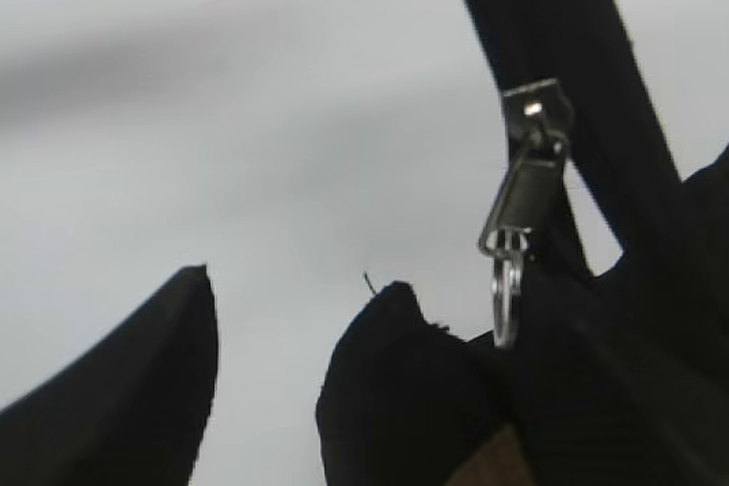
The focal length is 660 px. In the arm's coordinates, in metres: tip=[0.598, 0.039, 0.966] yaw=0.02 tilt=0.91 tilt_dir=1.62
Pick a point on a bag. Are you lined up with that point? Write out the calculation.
Bag: pixel (627, 398)
Going straight down, the gripper lands at: (369, 356)
Error right in the image ≈ 0.032 m
Error up in the image ≈ -0.021 m
Image right, in the arm's axes = (cos(yaw), sin(yaw)) = (cos(0.02), sin(0.02)) = (1.000, 0.020)
Image up, in the arm's axes = (-sin(yaw), cos(yaw)) = (-0.020, 1.000)
Move = error right * image right + error up * image up = 0.032 * (1.000, 0.020) + (-0.021) * (-0.020, 1.000) = (0.032, -0.020) m
Goal = tip + move = (0.598, 0.039) + (0.032, -0.020) = (0.630, 0.019) m
Distance to move = sqrt(0.032^2 + (-0.020)^2) = 0.038 m
Lined up (within 0.02 m)? 0.038 >= 0.02, so no
